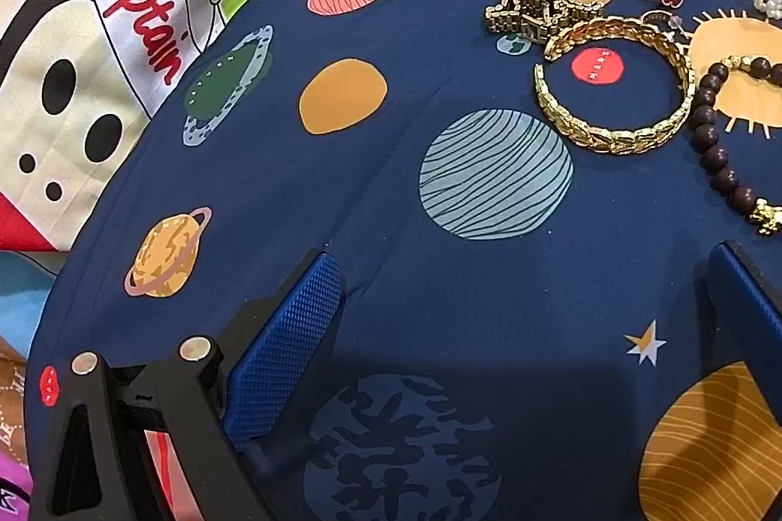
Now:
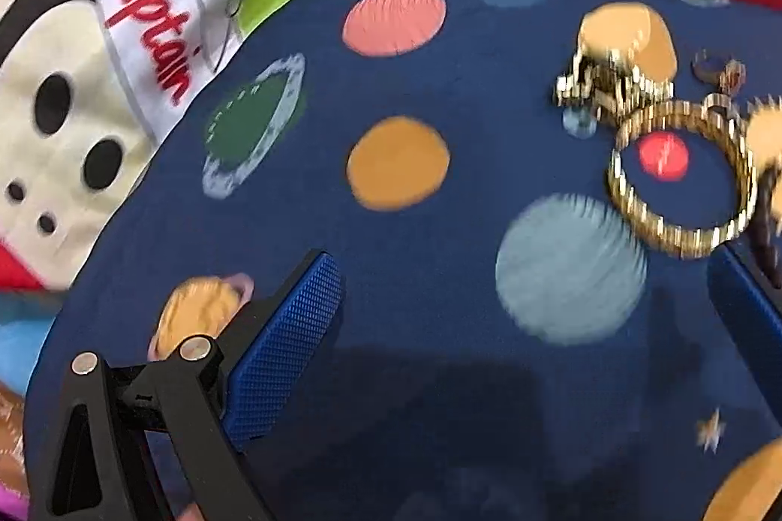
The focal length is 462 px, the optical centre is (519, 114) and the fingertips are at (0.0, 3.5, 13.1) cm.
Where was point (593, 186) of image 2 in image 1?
[523, 99]
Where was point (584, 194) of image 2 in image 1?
[513, 106]
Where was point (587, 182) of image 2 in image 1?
[517, 96]
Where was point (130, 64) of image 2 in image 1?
[125, 49]
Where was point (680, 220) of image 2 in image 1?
[611, 123]
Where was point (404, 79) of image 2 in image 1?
[354, 30]
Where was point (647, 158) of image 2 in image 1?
[579, 68]
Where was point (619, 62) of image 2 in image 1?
out of view
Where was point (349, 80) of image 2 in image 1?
[308, 39]
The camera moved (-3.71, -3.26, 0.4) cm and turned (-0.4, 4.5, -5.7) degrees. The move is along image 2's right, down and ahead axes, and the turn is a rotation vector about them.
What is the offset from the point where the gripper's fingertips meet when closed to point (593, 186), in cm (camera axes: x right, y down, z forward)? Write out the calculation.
In image 1: (523, 99)
Lens distortion: small
With the camera's turn undone = (523, 99) rotated by (0.4, -4.5, 5.7) degrees = (488, 94)
Parallax in x = 488 - 593 = -105 px
Pixels from centre = 488 - 519 = -31 px
Depth = (focal length · move right - pixels from centre · move ahead) / parallax = (462 · (-3.71) - (-31) · 0.4) / (-105) = (-1714.02 - (-12.4)) / (-105) = -1701.62 / (-105) = 16.2 cm
Right of the camera = (x - centre x) · depth / focal length = (593 - 519) · 16.2 / 462 = 2.6 cm
Down from the camera = (y - centre y) · depth / focal length = (186 - 114) · 16.2 / 462 = 2.5 cm
Offset = (right, down, depth) - fingertips = (2.6, 2.5, 16.2) - (0.0, 3.5, 13.1) = (2.6, -1.0, 3.1) cm
Would closing now pinch that exact spot? no
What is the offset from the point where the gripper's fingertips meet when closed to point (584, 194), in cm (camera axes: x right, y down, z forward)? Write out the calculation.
In image 1: (513, 106)
Lens distortion: small
With the camera's turn undone = (513, 106) rotated by (0.4, -4.5, 5.7) degrees = (478, 100)
Parallax in x = 478 - 584 = -106 px
Pixels from centre = 478 - 519 = -41 px
Depth = (focal length · move right - pixels from centre · move ahead) / parallax = (462 · (-3.71) - (-41) · 0.4) / (-106) = (-1714.02 - (-16.4)) / (-106) = -1697.62 / (-106) = 16.0 cm
Right of the camera = (x - centre x) · depth / focal length = (584 - 519) · 16.0 / 462 = 2.3 cm
Down from the camera = (y - centre y) · depth / focal length = (194 - 114) · 16.0 / 462 = 2.8 cm
Offset = (right, down, depth) - fingertips = (2.3, 2.8, 16.0) - (0.0, 3.5, 13.1) = (2.3, -0.7, 2.9) cm
Would closing now pinch that exact spot? no
